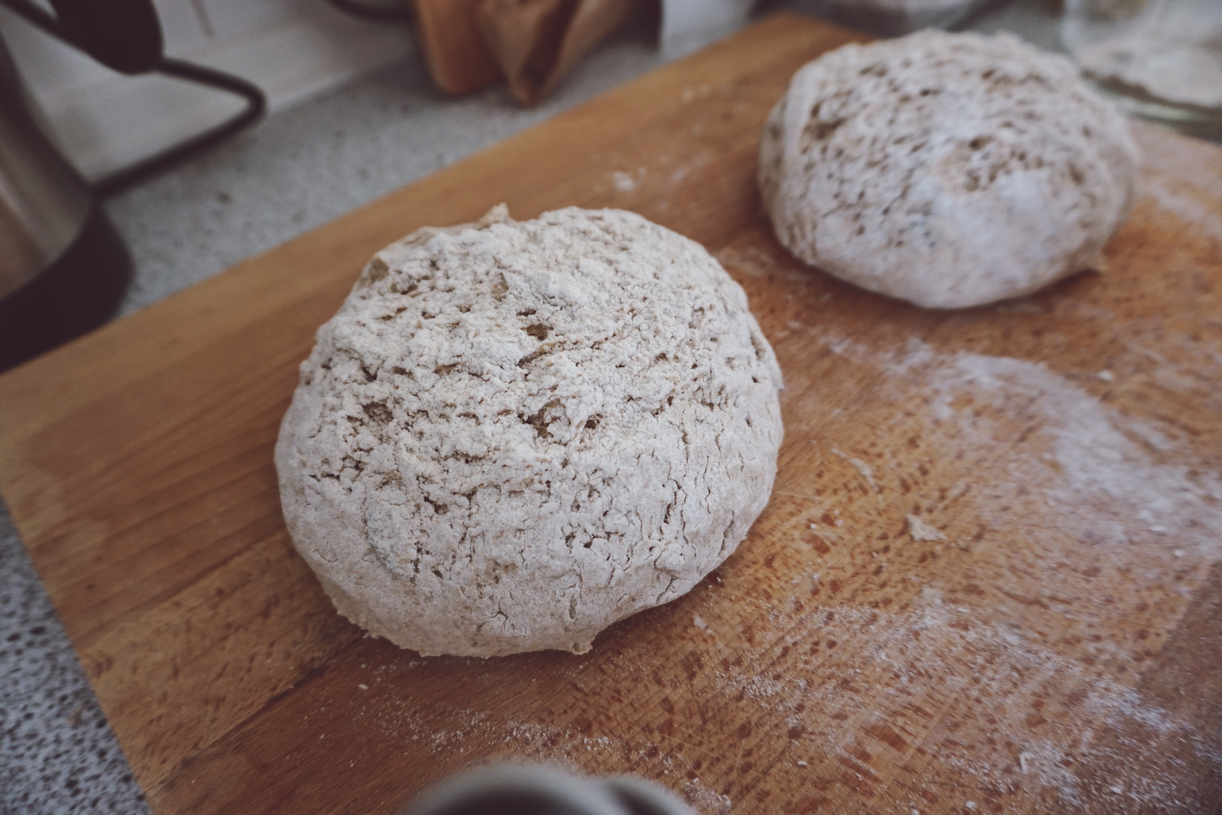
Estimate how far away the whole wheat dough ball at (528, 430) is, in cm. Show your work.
Edges: (279, 430), (784, 430)
Real size: about 17.0 cm
Size in pixels = 784 - 279 = 505 px
Focal length: about 820 px
Distance from the camera = focal length * real size / size in pixels = 820 * 17.0 / 505 = 27.6 cm
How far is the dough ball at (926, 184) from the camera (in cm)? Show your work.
Edges: (758, 167), (1137, 167)
Real size: about 17.3 cm
Size in pixels = 1137 - 758 = 379 px
Distance from the camera = focal length * real size / size in pixels = 820 * 17.3 / 379 = 37.4 cm
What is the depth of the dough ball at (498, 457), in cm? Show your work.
Edges: (277, 435), (782, 435)
Real size: about 17.0 cm
Size in pixels = 782 - 277 = 505 px
Distance from the camera = focal length * real size / size in pixels = 820 * 17.0 / 505 = 27.6 cm
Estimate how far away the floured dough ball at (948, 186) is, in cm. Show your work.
Edges: (759, 168), (1137, 168)
Real size: about 17.2 cm
Size in pixels = 1137 - 759 = 378 px
Distance from the camera = focal length * real size / size in pixels = 820 * 17.2 / 378 = 37.3 cm
